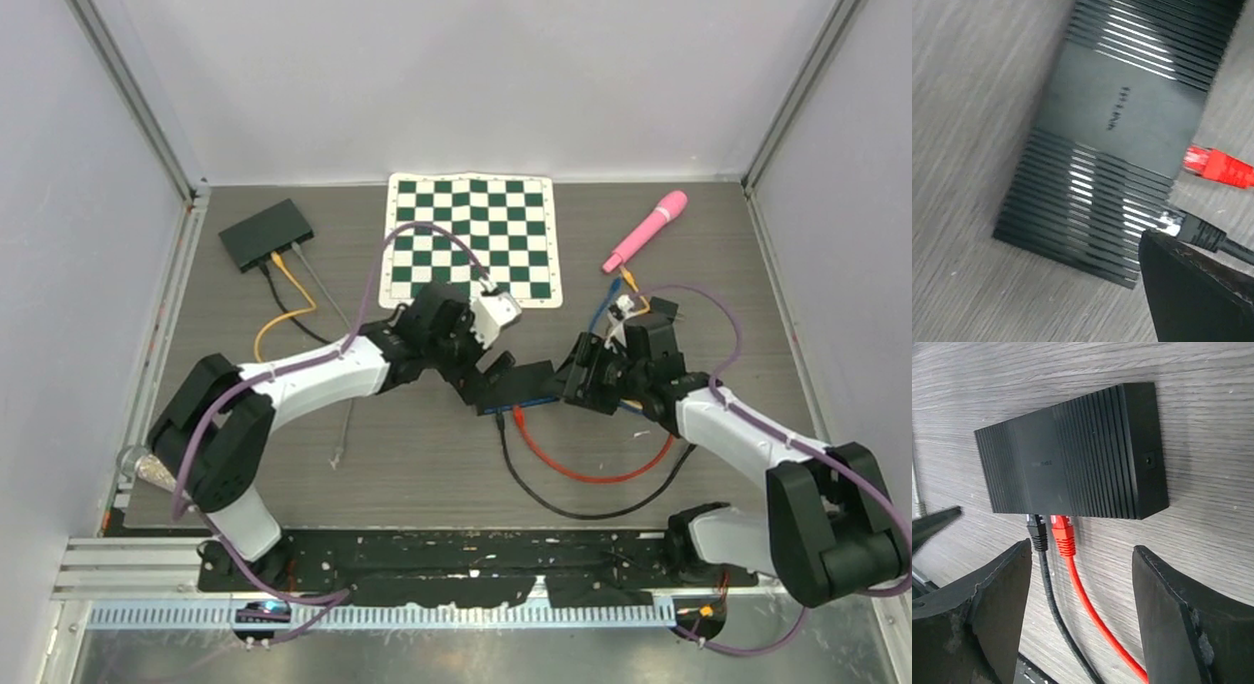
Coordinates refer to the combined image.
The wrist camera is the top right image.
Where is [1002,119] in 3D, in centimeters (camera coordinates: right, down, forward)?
(-3.9, -2.5, 21.0)

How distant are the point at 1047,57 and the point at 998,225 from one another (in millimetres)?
83

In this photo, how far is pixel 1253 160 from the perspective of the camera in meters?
0.225

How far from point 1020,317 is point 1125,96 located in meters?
0.116

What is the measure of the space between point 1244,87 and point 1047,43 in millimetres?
94

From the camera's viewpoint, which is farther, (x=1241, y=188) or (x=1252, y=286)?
(x=1241, y=188)

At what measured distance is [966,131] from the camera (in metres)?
0.208

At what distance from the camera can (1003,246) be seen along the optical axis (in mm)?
212

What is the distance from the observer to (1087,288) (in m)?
0.218

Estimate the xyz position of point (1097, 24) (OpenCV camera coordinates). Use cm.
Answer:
(0.5, -6.0, 18.7)

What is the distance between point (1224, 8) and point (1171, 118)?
4.8 centimetres

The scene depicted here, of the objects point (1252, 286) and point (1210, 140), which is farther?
point (1210, 140)

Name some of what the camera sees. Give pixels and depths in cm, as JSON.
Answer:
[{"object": "flat black ribbed switch box", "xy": [1122, 131], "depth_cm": 19.1}]

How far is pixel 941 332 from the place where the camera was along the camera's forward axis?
21.0 cm

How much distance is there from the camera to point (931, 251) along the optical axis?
208mm

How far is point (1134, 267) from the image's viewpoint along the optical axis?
0.633 ft

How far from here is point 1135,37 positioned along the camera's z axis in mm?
189

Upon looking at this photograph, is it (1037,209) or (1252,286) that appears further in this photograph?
(1037,209)
